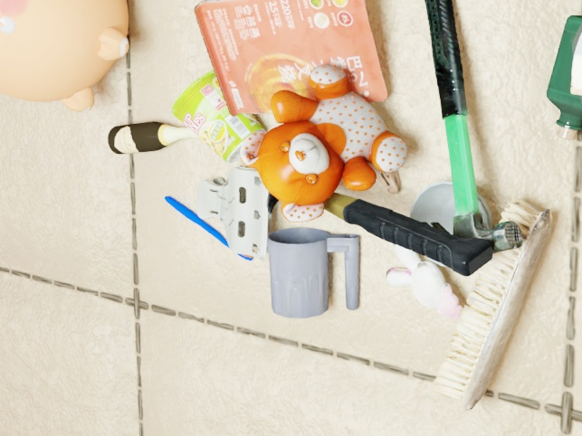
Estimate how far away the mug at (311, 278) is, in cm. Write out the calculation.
Opposite edges: (269, 272), (359, 272)
True size parallel to the image plane: about 12.1 cm
Size in the image = 359 - 269 = 90 px
Focal length: about 830 px
Distance = focal length * true size / size in the image = 830 * 12.1 / 90 = 111.6 cm
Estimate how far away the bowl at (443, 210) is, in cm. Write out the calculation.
Opposite edges: (419, 194), (491, 221)
True size parallel to the image plane: about 9.4 cm
Size in the image = sqrt((491 - 419)^2 + (221 - 194)^2) = 77 px
Distance = focal length * true size / size in the image = 830 * 9.4 / 77 = 101.3 cm
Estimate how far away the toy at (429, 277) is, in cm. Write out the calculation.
Opposite edges: (388, 269), (462, 308)
True size parallel to the image plane: about 10.4 cm
Size in the image = sqrt((462 - 388)^2 + (308 - 269)^2) = 84 px
Distance = focal length * true size / size in the image = 830 * 10.4 / 84 = 102.8 cm
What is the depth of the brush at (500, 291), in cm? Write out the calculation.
Opposite edges: (534, 204), (456, 400)
True size parallel to the image plane: about 24.9 cm
Size in the image = sqrt((534 - 456)^2 + (400 - 204)^2) = 211 px
Distance = focal length * true size / size in the image = 830 * 24.9 / 211 = 97.9 cm
